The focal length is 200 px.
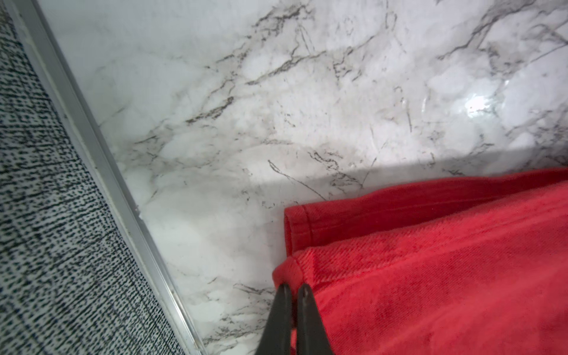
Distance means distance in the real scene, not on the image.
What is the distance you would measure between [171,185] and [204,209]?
0.078 ft

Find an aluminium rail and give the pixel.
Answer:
(101, 147)

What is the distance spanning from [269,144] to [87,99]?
0.337 feet

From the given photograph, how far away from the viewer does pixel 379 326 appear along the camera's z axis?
139 millimetres

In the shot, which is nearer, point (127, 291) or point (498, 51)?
point (498, 51)

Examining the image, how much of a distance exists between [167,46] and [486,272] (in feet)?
0.798

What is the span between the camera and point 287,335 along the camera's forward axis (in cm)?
6.3

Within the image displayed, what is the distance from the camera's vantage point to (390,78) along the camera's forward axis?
11.9cm

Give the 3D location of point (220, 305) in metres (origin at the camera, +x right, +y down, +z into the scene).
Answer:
(-0.052, 0.086, 0.146)

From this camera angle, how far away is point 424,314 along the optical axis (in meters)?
0.139

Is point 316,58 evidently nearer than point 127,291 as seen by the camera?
Yes

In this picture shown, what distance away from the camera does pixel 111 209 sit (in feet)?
0.561

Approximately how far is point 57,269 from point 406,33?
260 millimetres

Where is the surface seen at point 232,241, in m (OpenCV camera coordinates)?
(-0.039, 0.038, 0.135)

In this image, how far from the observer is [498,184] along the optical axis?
133 mm

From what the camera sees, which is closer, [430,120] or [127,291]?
[430,120]

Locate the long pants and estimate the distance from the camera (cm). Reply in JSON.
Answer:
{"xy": [430, 277], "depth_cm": 13.5}

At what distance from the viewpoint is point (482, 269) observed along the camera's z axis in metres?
0.138

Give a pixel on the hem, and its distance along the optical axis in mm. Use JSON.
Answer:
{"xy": [288, 270], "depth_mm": 93}

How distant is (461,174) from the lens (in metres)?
0.136

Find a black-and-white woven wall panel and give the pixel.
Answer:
(46, 215)
